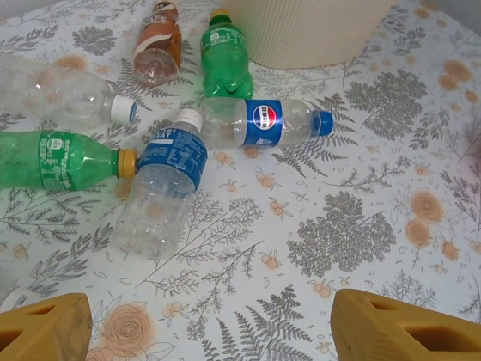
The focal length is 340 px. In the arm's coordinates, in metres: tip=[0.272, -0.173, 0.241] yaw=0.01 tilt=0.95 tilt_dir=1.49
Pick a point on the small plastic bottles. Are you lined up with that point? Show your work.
Small plastic bottles: at (163, 186)
Spot straight below the gripper: (182, 350)
Error right in the picture ≈ -0.022 m
Error up in the picture ≈ 0.133 m
Picture right, in the arm's axes = (cos(yaw), sin(yaw)) = (cos(0.01), sin(0.01)) = (1.000, 0.010)
Picture up, in the arm's axes = (-sin(yaw), cos(yaw)) = (-0.010, 1.000)
Move = error right * picture right + error up * picture up = -0.022 * (1.000, 0.010) + 0.133 * (-0.010, 1.000) = (-0.023, 0.133) m
Target = tip + move = (0.272, -0.173) + (-0.023, 0.133) = (0.249, -0.040) m
Length of the move = sqrt((-0.023)^2 + 0.133^2) = 0.135 m
Lined up (within 0.02 m)? 0.135 >= 0.02, so no
